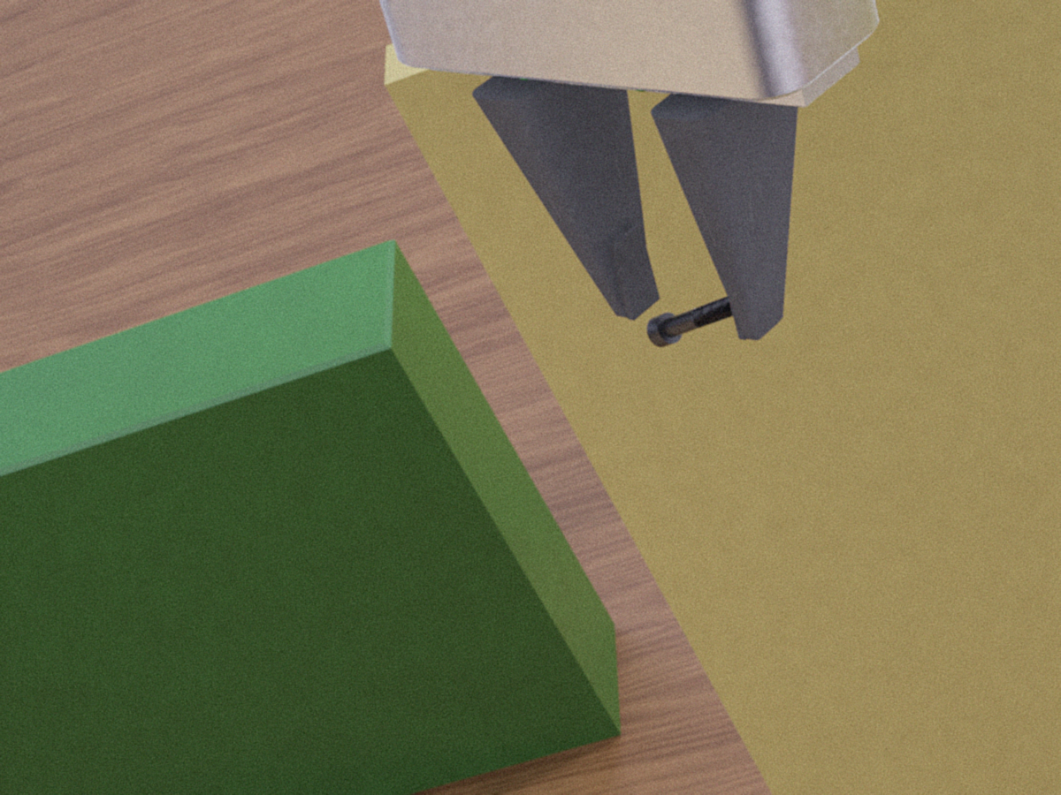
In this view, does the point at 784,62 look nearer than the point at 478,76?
Yes

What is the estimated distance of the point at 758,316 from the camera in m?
0.58

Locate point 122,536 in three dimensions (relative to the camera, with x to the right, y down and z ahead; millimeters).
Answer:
(-321, 110, 1988)

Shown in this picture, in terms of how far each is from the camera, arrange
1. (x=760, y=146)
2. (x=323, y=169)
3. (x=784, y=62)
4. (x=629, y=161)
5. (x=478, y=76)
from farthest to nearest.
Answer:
1. (x=323, y=169)
2. (x=478, y=76)
3. (x=629, y=161)
4. (x=760, y=146)
5. (x=784, y=62)

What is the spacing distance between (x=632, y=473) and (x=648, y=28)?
0.32 metres

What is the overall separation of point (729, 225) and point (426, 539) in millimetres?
1454

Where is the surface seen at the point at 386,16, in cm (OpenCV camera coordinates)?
(-3.3, -8.8, 57.9)

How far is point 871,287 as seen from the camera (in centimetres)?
78.2

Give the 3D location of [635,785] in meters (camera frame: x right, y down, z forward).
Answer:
(0.088, 0.326, 2.114)

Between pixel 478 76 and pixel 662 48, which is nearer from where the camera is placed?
pixel 662 48

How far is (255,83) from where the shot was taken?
3182 millimetres

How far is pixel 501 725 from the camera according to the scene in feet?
7.04

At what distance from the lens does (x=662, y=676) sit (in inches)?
86.24

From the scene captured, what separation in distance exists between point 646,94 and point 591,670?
4.690 ft

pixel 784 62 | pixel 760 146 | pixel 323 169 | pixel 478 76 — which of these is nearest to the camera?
pixel 784 62

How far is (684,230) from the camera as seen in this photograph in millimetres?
766

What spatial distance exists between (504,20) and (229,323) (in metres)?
1.43

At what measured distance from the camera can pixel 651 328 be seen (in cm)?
60.5

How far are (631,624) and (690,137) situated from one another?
173.2cm

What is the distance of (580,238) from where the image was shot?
0.59 m

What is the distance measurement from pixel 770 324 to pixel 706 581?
29.7 centimetres

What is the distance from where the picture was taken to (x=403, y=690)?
6.933 feet
